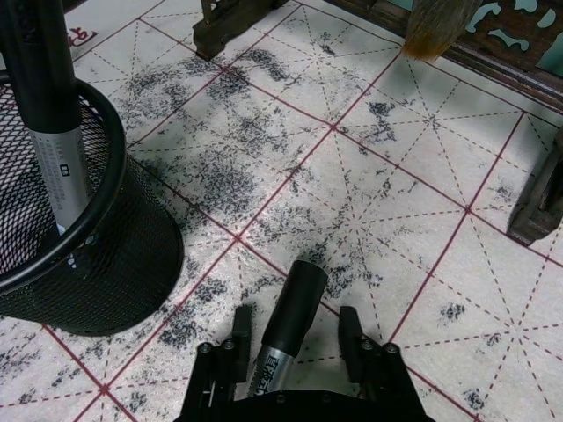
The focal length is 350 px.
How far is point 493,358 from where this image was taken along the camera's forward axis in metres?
0.172

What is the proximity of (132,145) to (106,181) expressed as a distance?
135 mm

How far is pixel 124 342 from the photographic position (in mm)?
176

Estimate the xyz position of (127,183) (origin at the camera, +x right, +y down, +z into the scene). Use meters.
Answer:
(-0.057, -0.010, 0.128)

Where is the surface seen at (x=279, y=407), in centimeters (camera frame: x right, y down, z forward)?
(0.0, 5.7, 9.9)

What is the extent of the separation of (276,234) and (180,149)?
8.7 cm

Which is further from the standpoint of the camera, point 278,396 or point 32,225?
point 32,225

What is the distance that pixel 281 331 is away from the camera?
163 millimetres

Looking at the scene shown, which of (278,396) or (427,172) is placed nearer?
(278,396)

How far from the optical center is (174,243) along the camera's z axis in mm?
188

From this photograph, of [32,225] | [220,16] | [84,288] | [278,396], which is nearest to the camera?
[278,396]

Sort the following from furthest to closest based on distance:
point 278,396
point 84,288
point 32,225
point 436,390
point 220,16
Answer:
1. point 220,16
2. point 32,225
3. point 436,390
4. point 84,288
5. point 278,396

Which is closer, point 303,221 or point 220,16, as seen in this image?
point 303,221

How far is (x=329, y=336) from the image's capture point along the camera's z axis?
0.177 meters

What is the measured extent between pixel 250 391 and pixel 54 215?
0.114m

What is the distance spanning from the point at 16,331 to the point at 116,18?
25.0cm

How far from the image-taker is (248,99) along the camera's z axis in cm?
24.7

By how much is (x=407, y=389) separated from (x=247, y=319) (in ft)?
0.250

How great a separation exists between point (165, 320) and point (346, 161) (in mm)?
142

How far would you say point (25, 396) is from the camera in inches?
6.51

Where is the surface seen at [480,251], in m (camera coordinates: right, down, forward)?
(0.115, 0.023, 0.196)

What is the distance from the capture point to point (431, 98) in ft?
0.810

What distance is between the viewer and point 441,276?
19.0cm
